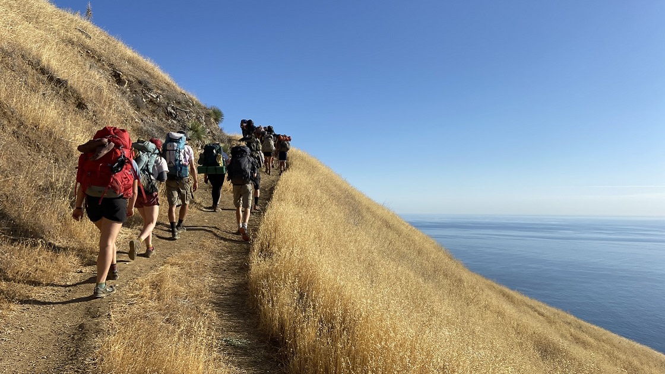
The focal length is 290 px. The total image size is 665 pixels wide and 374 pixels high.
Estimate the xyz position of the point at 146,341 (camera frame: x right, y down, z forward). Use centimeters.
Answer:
(-161, 135, 251)

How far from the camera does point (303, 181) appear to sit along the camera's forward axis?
1260 centimetres

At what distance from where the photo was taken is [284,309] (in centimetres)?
329

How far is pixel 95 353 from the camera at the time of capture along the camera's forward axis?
240cm

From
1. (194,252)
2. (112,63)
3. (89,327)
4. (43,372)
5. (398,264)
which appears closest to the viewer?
(43,372)

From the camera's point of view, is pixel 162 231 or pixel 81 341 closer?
pixel 81 341

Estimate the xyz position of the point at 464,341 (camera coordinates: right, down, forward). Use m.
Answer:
(1.85, 2.17, 4.05)

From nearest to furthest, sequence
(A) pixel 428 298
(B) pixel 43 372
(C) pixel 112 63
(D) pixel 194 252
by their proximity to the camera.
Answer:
(B) pixel 43 372 → (D) pixel 194 252 → (A) pixel 428 298 → (C) pixel 112 63

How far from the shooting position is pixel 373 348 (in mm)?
2666

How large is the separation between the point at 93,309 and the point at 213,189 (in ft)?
20.0

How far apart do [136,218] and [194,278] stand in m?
3.23

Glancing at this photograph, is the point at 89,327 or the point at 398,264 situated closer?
the point at 89,327

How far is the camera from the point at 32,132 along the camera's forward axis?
5.96 m

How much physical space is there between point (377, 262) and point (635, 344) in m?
19.2

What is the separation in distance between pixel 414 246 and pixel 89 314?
12384 mm

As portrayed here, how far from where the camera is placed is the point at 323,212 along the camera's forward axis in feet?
32.9

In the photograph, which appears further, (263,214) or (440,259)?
(440,259)

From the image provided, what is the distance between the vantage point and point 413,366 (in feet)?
8.48

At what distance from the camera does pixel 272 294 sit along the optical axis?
12.0ft

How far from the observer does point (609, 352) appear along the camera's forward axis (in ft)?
40.1

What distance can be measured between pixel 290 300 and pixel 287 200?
606 cm

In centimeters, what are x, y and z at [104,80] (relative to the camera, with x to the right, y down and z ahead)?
(-915, -428, 1159)

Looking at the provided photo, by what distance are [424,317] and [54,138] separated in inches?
331
